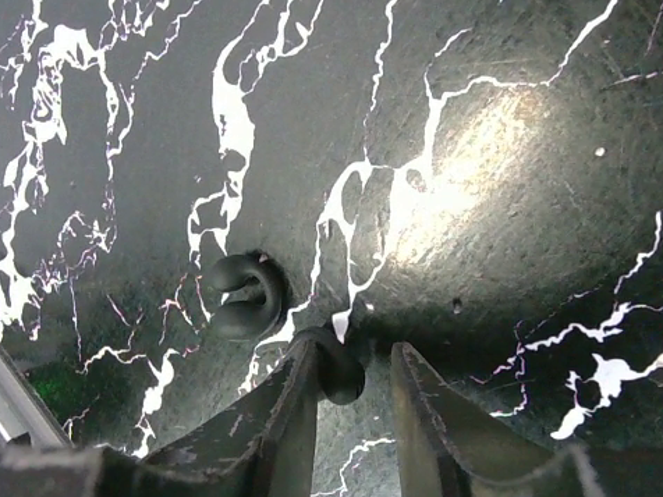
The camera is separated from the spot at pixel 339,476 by 16.8 centimetres.
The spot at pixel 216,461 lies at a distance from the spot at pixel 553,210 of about 9.2 centimetres.
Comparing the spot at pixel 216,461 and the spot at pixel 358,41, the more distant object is the spot at pixel 358,41.
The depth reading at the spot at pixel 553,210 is 12.4 centimetres.
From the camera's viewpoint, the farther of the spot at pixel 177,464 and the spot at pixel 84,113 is the spot at pixel 84,113.
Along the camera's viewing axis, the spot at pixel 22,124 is 22.9 centimetres out.
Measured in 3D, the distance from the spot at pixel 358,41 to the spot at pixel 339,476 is 12.8 centimetres.
